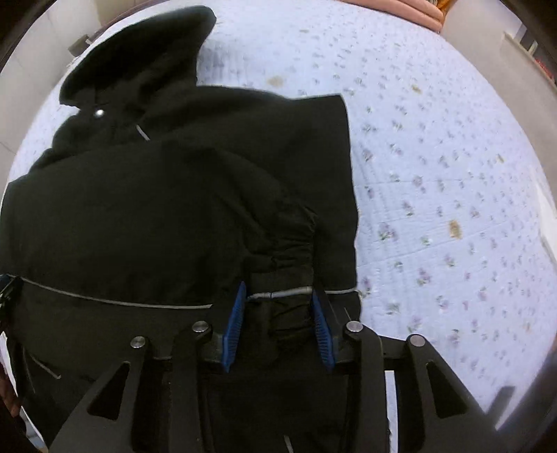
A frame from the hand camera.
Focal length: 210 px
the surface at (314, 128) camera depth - 0.153 metres
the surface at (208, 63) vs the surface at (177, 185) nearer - the surface at (177, 185)
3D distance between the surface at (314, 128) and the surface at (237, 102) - 0.070 metres
